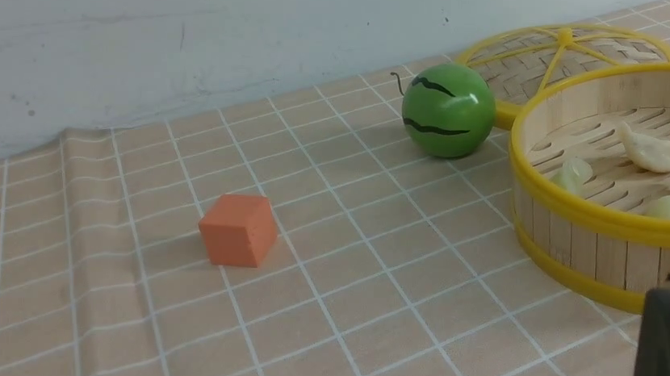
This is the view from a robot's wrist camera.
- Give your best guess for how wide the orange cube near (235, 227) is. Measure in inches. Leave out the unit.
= 2.0
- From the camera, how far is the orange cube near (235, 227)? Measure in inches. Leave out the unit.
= 18.9
